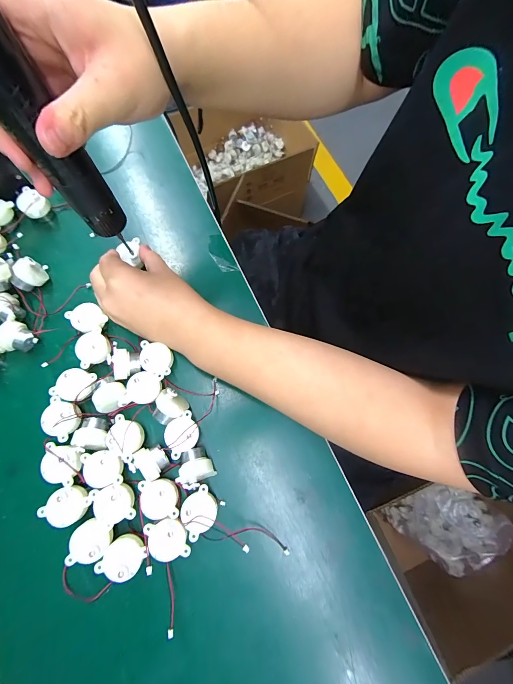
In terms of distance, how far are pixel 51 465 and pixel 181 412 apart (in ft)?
0.41

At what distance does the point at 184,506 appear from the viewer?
26.5 centimetres

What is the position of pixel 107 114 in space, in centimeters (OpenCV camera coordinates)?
(-9.5, -14.5, 18.7)

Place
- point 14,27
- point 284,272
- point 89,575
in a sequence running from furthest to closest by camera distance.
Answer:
point 284,272 → point 89,575 → point 14,27

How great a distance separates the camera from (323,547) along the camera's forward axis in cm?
28.2

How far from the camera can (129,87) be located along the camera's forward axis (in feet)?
0.61

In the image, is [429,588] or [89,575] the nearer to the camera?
[89,575]

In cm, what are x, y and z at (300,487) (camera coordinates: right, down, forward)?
(4.5, 14.9, 29.9)

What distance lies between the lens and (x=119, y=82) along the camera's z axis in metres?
0.18

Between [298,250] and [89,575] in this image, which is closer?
[89,575]

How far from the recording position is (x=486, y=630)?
565mm

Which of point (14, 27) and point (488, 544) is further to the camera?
point (488, 544)

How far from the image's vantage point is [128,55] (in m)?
0.18

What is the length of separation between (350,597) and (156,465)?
8.61 inches

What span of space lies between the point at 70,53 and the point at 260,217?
86.8cm

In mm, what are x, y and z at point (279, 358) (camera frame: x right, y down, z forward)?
(21, 15, 271)

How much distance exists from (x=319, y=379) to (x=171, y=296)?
0.521 ft

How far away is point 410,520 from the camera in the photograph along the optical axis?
80.7cm

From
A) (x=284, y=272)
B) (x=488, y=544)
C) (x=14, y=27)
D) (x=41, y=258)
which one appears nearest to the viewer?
(x=14, y=27)

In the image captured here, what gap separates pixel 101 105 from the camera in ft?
0.59

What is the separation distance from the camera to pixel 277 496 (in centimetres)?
29.4

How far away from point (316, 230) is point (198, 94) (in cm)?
26.8

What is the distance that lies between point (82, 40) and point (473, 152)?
0.897 feet
